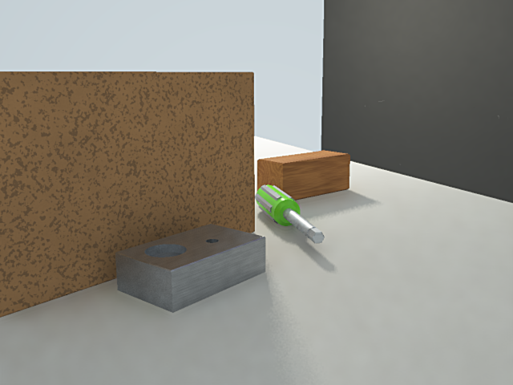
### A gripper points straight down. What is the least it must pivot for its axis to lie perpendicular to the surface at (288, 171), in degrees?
90

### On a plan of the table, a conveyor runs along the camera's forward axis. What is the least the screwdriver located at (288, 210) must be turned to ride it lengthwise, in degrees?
14

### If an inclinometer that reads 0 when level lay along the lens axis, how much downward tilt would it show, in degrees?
12

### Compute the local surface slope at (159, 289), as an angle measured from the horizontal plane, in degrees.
90

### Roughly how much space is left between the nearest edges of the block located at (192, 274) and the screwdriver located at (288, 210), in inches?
1.6

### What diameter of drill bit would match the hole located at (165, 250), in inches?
0.8

